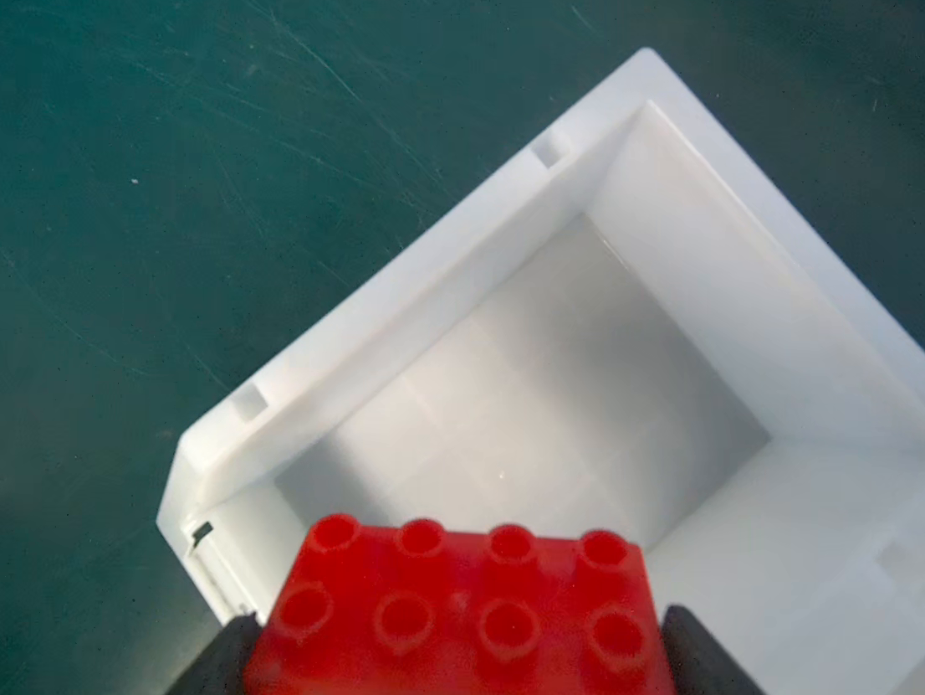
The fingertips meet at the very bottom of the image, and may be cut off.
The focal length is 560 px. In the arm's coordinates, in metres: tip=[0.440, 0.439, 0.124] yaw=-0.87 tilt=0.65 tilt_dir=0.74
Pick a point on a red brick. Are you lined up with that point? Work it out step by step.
Red brick: at (458, 692)
Where the gripper would land if it went straight down: (443, 666)
Offset right in the picture ≈ 0.003 m
Offset up in the picture ≈ 0.002 m
Picture right, in the arm's axes = (cos(yaw), sin(yaw)) = (cos(-0.87), sin(-0.87)) = (0.645, -0.764)
Picture up, in the arm's axes = (-sin(yaw), cos(yaw)) = (0.764, 0.645)
Move = offset right * picture right + offset up * picture up = 0.003 * (0.645, -0.764) + 0.002 * (0.764, 0.645) = (0.003, -0.001) m
Goal = tip + move = (0.440, 0.439) + (0.003, -0.001) = (0.443, 0.438) m
Distance to move = sqrt(0.003^2 + (-0.001)^2) = 0.003 m
Lined up (within 0.02 m)? 0.003 < 0.02, so yes
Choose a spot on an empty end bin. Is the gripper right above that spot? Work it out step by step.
Empty end bin: at (424, 277)
Where the gripper would land if it went straight down: (443, 666)
Offset right in the picture ≈ -0.006 m
Offset up in the picture ≈ 0.072 m
Picture right, in the arm's axes = (cos(yaw), sin(yaw)) = (cos(-0.87), sin(-0.87)) = (0.645, -0.764)
Picture up, in the arm's axes = (-sin(yaw), cos(yaw)) = (0.764, 0.645)
Move = offset right * picture right + offset up * picture up = -0.006 * (0.645, -0.764) + 0.072 * (0.764, 0.645) = (0.051, 0.051) m
Goal = tip + move = (0.440, 0.439) + (0.051, 0.051) = (0.491, 0.490) m
Distance to move = sqrt(0.051^2 + 0.051^2) = 0.072 m
Lined up (within 0.02 m)? 0.072 >= 0.02, so no
